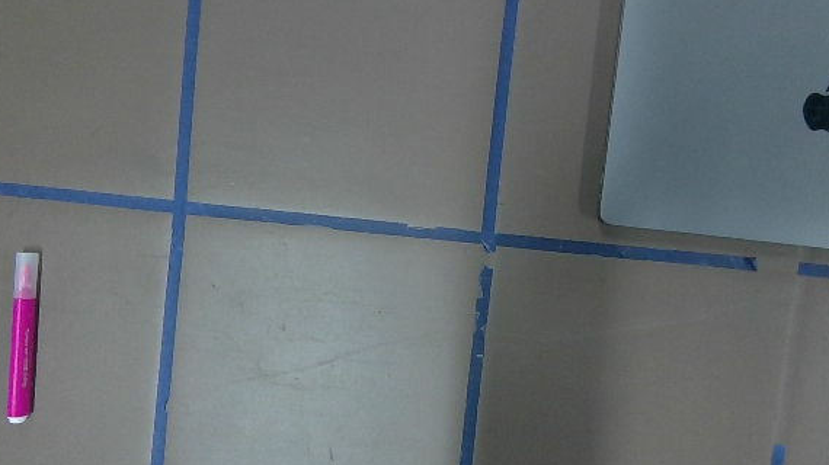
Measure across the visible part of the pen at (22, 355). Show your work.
Real span ≈ 13.1 cm
Opposite edges: (19, 422), (28, 254)
Span in pixels = √((28 − 19)² + (422 − 254)²) = 168 px
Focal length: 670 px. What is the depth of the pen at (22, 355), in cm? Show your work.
Distance from the camera = focal length × real span ÷ span in pixels = 670 × 13.1 ÷ 168 = 52.2 cm
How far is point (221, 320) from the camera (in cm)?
52.2
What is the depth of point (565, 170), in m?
0.510
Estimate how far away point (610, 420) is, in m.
0.520
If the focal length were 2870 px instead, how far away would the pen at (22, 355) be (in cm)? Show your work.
Distance from the camera = focal length × real span ÷ span in pixels = 2870 × 13.1 ÷ 168 = 223.8 cm
